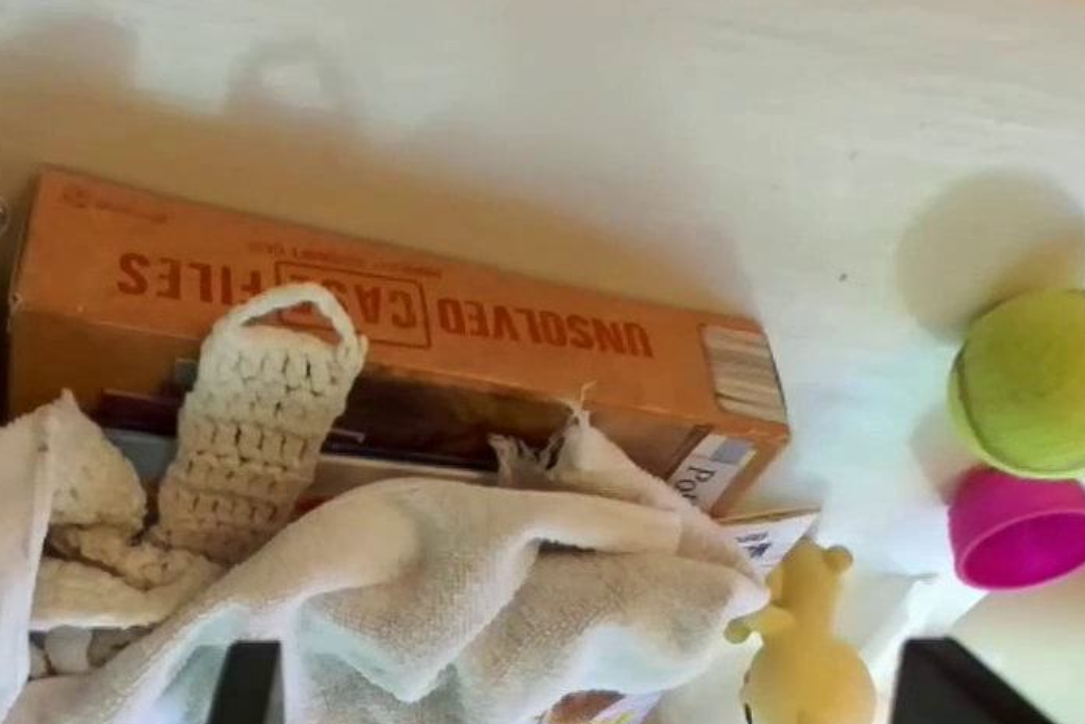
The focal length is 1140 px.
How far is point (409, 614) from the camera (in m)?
0.336
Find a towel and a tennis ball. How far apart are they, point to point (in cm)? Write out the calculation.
Towel: at (459, 603), depth ~ 33.1 cm
Tennis ball: at (1059, 366), depth ~ 35.9 cm
Gap in the image plane ~ 20.4 cm
Depth gap = 35.9 - 33.1 = 2.8 cm
Distance = sqrt(gap in the image plane**2 + depth gap**2) = sqrt(20.4**2 + 2.8**2) = 20.6 cm
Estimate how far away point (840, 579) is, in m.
0.482
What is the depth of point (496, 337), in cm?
34.9
